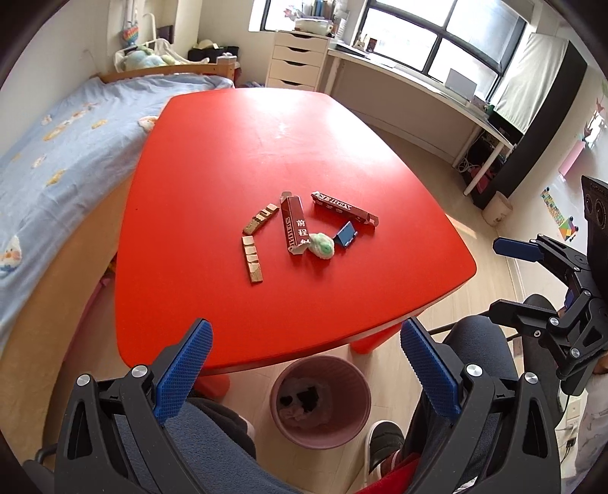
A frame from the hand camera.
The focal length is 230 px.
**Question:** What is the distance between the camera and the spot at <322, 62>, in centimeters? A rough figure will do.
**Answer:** The camera is 104 centimeters from the spot at <322, 62>.

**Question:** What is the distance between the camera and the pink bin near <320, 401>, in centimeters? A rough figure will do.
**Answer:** The camera is 55 centimeters from the pink bin near <320, 401>.

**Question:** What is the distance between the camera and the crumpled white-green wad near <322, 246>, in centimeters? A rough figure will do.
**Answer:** The camera is 25 centimeters from the crumpled white-green wad near <322, 246>.

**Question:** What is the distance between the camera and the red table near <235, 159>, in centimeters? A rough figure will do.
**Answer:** The camera is 34 centimeters from the red table near <235, 159>.

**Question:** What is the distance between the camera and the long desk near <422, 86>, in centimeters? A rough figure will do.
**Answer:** The camera is 100 centimeters from the long desk near <422, 86>.

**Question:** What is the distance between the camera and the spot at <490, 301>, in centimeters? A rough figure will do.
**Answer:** The camera is 95 centimeters from the spot at <490, 301>.

